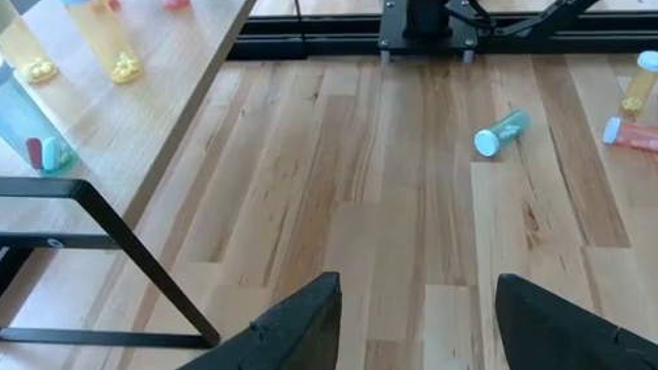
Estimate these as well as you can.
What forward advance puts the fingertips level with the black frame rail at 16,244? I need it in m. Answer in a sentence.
The approach-axis offset between the TCP and the black frame rail at 16,244 is 0.101 m.
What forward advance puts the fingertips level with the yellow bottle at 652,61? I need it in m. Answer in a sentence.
The approach-axis offset between the TCP and the yellow bottle at 652,61 is 0.351 m.
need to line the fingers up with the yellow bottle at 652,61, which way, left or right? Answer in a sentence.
In this image, the yellow bottle at 652,61 sits on the gripper's right.
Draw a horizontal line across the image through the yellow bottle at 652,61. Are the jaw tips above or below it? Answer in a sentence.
The jaw tips appear below the yellow bottle at 652,61 in the image.
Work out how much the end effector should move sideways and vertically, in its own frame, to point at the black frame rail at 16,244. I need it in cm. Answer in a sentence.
It's 20.2 cm to the left and 3.0 cm down in the gripper's frame.
